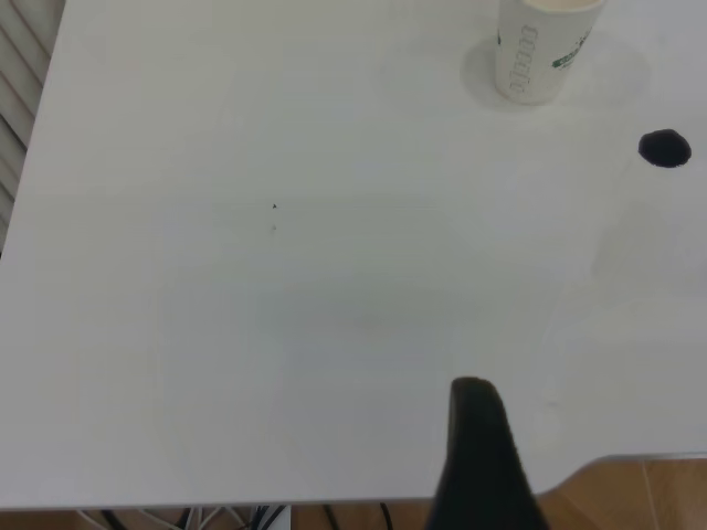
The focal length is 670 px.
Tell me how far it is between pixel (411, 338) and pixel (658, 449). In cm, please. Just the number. 18.2
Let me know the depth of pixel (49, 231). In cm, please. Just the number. 54.6
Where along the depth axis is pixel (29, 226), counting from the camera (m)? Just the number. 0.548
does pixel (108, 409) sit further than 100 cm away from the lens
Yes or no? no
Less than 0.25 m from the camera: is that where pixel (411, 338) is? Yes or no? no
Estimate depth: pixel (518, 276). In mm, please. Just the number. 519
